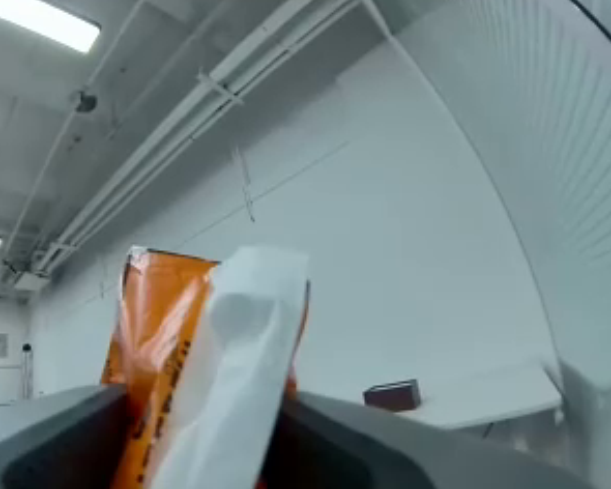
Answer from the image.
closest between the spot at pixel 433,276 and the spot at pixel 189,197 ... the spot at pixel 433,276
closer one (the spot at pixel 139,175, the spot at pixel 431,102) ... the spot at pixel 431,102
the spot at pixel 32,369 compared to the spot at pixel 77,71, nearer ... the spot at pixel 77,71
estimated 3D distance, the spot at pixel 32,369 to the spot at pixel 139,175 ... 20.3 feet
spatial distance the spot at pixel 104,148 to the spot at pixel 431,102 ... 10.4 feet
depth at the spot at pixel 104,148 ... 9.6 feet
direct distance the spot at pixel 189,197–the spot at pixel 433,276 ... 7.2 feet
